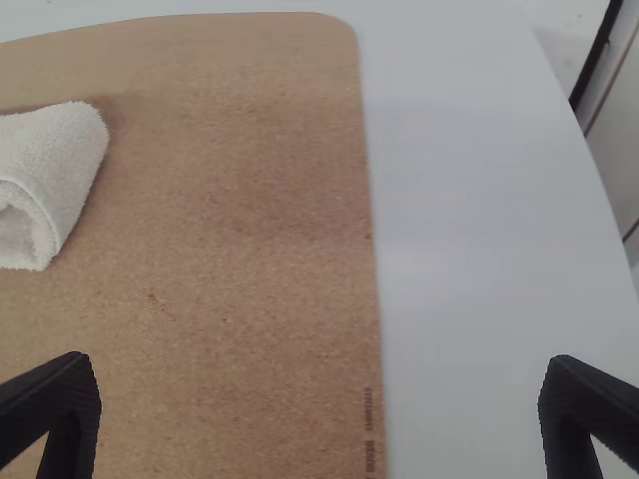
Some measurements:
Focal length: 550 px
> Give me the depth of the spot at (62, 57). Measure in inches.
Depth: 16.4 inches.
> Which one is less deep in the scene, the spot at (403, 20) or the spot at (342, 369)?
The spot at (342, 369) is in front.
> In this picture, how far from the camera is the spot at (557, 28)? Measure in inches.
31.0 inches or so.
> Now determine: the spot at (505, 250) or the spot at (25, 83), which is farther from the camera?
I think the spot at (25, 83).
